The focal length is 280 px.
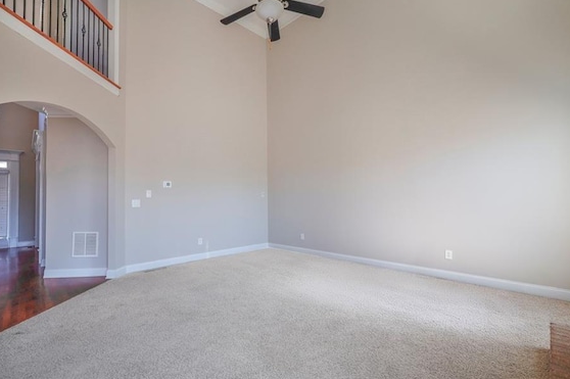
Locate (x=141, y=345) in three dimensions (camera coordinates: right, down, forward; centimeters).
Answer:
(-114, 124, 212)

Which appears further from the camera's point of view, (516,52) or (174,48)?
(174,48)

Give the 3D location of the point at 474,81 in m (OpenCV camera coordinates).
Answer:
(2.49, -1.43, 3.75)

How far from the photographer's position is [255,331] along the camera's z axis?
7.86 feet

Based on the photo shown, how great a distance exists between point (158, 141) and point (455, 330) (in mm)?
4628

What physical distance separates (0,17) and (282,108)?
14.6ft

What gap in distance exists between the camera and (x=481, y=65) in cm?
370

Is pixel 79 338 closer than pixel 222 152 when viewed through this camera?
Yes

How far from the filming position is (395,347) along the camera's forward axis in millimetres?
2178

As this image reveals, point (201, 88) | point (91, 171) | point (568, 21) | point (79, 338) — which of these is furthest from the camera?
point (201, 88)

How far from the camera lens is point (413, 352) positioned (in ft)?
6.93

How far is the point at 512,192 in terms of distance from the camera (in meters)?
3.52

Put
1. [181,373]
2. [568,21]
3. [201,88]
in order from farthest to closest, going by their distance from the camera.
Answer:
[201,88], [568,21], [181,373]

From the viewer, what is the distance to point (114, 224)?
3980 millimetres

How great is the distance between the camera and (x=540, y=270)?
3.38 metres

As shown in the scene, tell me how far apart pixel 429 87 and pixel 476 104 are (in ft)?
2.21

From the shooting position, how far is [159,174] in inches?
179

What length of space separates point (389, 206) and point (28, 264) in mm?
6702

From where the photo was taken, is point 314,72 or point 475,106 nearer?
point 475,106

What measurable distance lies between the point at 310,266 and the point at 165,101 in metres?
3.71

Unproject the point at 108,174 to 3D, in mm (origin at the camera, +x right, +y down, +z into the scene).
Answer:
(-2697, -234, 4079)

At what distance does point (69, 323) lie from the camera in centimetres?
250

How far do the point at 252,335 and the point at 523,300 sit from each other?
10.1ft
